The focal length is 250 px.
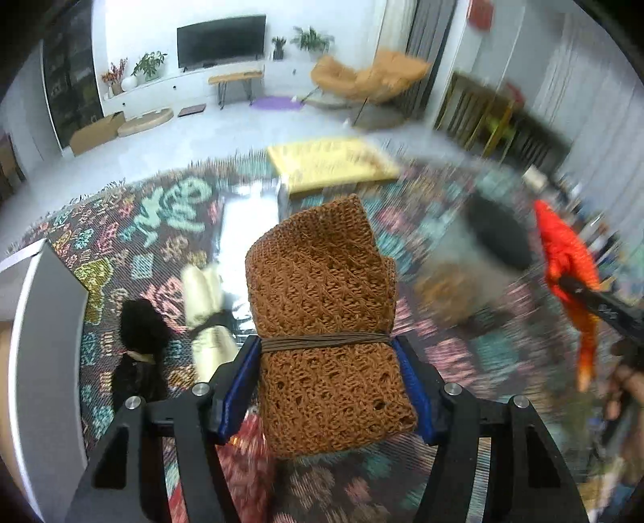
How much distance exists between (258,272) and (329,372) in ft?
0.191

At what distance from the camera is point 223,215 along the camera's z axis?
0.281 m

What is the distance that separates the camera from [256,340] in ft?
0.340

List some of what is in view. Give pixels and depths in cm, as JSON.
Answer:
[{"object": "yellow cushion", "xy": [330, 161], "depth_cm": 35.5}, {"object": "patterned rug", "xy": [173, 225], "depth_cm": 27.8}, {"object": "cream rolled cloth", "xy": [205, 306], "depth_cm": 15.3}]

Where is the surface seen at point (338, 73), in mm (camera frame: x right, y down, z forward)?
(102, -1576, 1453)

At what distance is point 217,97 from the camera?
1758 mm

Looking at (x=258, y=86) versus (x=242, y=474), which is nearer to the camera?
(x=242, y=474)

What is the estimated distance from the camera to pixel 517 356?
232 millimetres

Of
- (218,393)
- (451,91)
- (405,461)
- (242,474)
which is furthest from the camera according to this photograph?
(451,91)

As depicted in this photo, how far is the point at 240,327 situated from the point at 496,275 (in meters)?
0.224

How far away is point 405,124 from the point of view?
6.422 feet

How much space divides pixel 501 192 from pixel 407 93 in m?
2.038

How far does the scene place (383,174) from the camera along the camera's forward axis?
0.354m

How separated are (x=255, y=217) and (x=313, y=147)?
18.4 cm

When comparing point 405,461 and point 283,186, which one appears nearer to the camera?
point 405,461

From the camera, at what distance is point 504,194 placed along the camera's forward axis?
0.444 meters

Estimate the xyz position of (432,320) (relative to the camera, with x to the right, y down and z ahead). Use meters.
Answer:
(0.114, 0.047, 0.244)

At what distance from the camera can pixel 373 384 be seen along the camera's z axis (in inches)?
3.32
